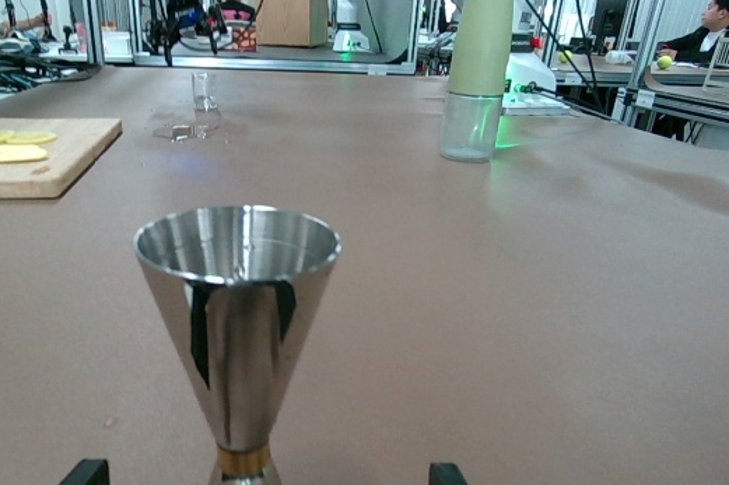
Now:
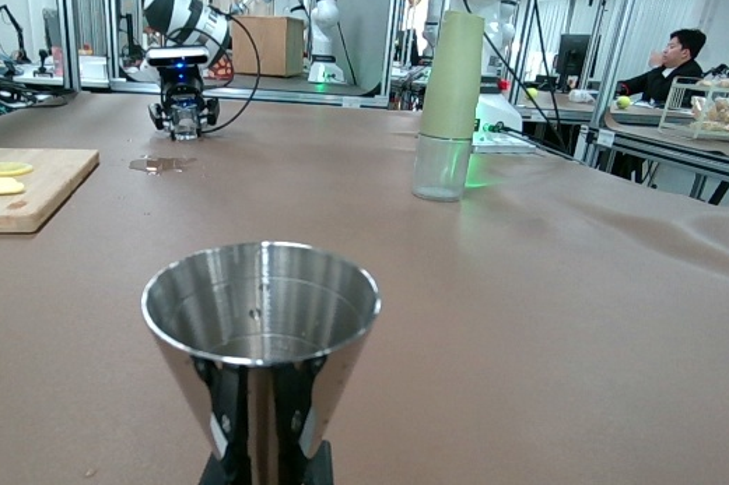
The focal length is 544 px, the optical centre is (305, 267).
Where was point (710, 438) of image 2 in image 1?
out of view
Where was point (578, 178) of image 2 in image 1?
[616, 137]
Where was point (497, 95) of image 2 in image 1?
[529, 54]
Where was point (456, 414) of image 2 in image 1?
[486, 368]
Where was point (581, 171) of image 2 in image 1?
[619, 130]
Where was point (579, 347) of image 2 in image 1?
[618, 302]
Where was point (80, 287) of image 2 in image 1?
[102, 248]
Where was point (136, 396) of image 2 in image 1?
[157, 350]
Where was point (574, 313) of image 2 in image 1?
[611, 269]
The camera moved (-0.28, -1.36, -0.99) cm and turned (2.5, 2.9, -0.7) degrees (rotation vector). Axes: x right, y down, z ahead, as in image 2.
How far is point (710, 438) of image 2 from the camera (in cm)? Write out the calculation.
Same point in image 1: out of view, so can't triangulate
Estimated depth: about 28.4 cm
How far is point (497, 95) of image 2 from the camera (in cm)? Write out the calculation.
Same point in image 1: (529, 54)
Lens distortion: small
Without the rotation = (529, 54) rotated by (-2.5, -2.9, 0.7) degrees = (497, 87)
Parallax in y = 87 - 95 = -8 px, too small to triangulate
Estimated depth: about 115.0 cm
